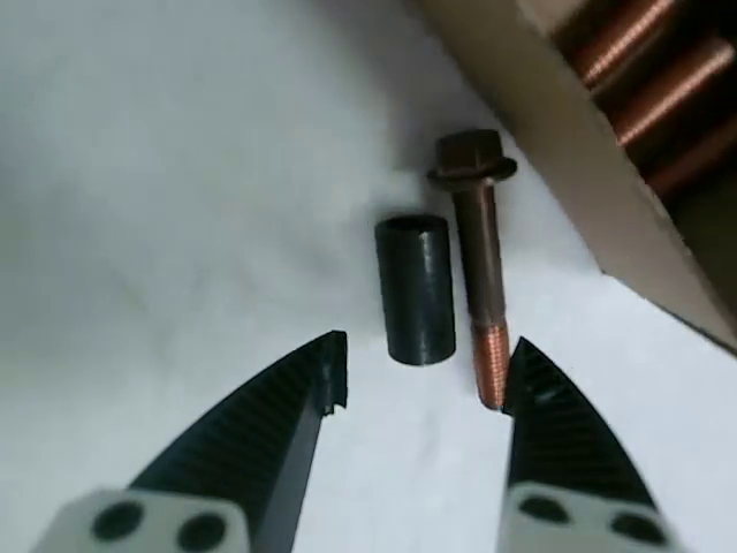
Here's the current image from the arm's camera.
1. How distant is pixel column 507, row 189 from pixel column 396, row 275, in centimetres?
My estimate is 3.8 cm.
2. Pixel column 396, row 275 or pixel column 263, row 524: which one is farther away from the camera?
It's pixel column 396, row 275.
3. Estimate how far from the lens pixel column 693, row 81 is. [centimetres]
Depth: 11.9 cm.
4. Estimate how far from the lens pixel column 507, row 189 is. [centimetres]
13.7 cm from the camera.
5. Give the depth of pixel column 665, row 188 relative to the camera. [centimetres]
Estimated at 12.7 cm.
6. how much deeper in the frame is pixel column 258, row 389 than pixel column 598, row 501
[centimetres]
Approximately 3.2 cm.
